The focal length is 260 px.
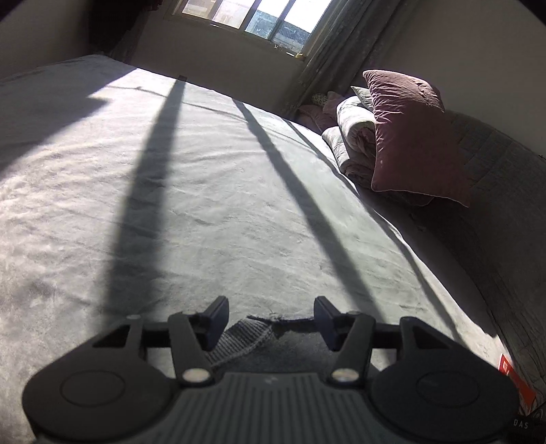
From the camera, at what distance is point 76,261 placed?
7.87 inches

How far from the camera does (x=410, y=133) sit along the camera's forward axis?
0.743m

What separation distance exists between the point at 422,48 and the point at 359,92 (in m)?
1.334

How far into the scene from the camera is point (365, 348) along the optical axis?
0.239 feet

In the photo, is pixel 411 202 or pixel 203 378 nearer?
pixel 203 378

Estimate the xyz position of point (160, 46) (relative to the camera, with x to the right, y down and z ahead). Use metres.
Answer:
(-0.990, -1.738, 1.635)

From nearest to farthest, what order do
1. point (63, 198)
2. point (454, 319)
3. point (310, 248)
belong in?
point (63, 198)
point (310, 248)
point (454, 319)

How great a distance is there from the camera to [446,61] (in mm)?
1183

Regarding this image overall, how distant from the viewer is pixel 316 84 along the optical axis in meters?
1.893

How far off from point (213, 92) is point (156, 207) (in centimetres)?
114.5

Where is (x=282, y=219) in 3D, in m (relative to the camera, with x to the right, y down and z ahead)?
(0.020, -0.038, 0.452)

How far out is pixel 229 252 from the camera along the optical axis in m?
0.322

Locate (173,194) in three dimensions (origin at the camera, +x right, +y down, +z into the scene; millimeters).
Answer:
(-144, -68, 356)

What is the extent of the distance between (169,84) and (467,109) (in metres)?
1.602

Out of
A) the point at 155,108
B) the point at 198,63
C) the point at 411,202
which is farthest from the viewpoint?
the point at 198,63

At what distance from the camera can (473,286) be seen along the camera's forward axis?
0.677 m

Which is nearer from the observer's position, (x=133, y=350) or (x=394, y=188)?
(x=133, y=350)

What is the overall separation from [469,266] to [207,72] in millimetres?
2376

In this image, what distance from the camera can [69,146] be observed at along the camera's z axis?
1.027ft

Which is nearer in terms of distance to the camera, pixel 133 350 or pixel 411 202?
pixel 133 350

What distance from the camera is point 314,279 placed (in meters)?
0.362

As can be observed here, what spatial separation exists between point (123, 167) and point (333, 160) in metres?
0.908

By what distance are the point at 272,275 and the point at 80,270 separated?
229 millimetres
